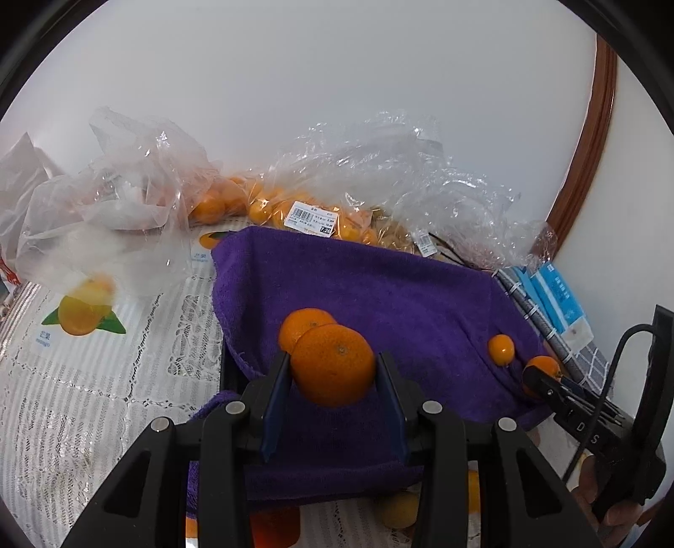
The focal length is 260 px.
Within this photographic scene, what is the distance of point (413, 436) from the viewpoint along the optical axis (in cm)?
7.0

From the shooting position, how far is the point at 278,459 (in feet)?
0.39

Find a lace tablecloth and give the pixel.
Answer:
[84, 400]

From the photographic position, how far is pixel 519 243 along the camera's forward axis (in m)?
0.47

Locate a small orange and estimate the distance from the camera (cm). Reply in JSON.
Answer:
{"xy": [501, 350], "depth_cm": 21.8}

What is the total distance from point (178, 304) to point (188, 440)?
0.14 meters

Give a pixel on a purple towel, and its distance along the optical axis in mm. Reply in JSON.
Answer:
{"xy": [379, 287], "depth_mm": 268}

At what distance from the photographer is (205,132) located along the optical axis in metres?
0.29

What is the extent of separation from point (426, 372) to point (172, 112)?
450 mm

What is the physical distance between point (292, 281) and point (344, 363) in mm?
135

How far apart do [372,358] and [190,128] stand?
15.04 inches

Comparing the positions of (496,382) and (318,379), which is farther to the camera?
(496,382)

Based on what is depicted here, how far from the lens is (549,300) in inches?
12.97

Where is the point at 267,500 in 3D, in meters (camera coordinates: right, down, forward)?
(-0.030, 0.096, 0.088)

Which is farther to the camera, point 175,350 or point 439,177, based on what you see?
point 439,177

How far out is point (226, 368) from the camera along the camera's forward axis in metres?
0.12

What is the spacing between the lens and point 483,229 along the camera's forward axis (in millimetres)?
415

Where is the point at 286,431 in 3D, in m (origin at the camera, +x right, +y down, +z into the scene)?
(-0.026, 0.079, 0.132)

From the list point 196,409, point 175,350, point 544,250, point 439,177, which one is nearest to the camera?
point 196,409

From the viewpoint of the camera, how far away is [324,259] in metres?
0.25
